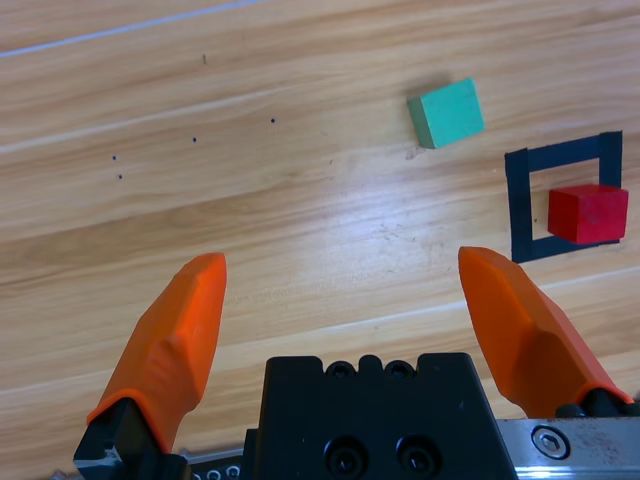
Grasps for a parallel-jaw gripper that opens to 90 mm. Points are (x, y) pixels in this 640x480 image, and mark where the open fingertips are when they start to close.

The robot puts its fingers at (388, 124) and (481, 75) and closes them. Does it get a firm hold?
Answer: Yes

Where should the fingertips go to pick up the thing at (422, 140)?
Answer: [[427, 162], [429, 74]]

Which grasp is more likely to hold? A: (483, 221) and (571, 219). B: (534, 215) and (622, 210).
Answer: B

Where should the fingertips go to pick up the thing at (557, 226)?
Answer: [[573, 256], [582, 160]]

